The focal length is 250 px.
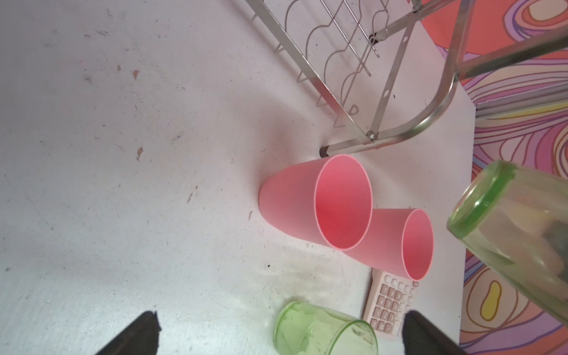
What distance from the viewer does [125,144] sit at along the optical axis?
0.691 feet

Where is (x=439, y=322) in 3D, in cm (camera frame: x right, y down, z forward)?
(34.3, 29.9, 55.4)

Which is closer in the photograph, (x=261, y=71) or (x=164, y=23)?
(x=164, y=23)

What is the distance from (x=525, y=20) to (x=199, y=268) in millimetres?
782

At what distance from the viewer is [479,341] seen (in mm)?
631

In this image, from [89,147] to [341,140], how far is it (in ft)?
0.999

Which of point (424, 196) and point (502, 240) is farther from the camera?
point (424, 196)

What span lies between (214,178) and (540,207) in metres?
0.250

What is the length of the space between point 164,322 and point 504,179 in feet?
0.941

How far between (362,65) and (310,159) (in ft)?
0.635

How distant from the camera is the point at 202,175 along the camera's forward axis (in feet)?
0.820

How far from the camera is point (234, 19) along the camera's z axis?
28.0 cm

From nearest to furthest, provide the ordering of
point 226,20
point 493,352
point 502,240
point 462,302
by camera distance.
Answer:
point 502,240, point 226,20, point 493,352, point 462,302

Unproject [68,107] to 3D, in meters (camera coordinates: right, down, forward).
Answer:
(-0.164, -0.050, 0.189)

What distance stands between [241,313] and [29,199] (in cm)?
20.4

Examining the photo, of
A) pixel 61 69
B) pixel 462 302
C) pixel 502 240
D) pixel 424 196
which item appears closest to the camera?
pixel 502 240

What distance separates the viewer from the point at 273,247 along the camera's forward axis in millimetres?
297

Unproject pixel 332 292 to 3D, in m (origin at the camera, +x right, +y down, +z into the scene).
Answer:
(0.069, 0.152, 0.355)

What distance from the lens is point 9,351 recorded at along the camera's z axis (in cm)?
16.3

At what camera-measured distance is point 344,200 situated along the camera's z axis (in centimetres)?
26.8

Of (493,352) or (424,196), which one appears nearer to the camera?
(424,196)

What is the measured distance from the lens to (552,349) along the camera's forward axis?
1.769 ft

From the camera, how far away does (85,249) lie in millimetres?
191
